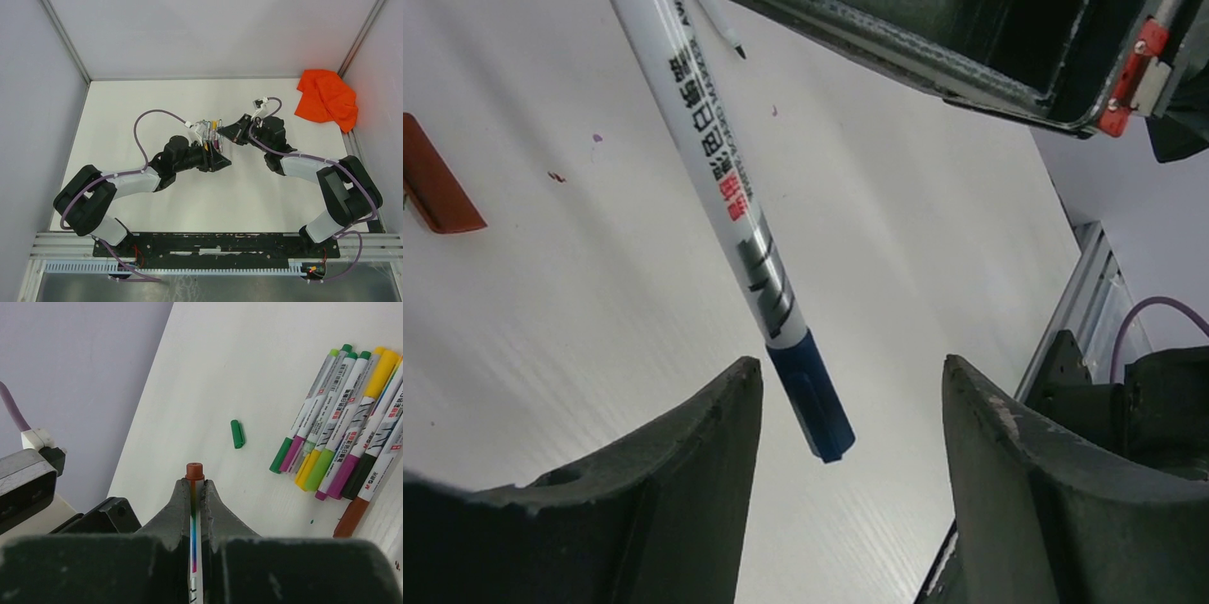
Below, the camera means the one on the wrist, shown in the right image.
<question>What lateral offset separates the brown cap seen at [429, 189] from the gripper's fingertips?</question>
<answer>left 139 mm</answer>
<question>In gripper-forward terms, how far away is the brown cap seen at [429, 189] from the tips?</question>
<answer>63 mm</answer>
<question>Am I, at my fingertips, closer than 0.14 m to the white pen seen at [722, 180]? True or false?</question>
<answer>true</answer>
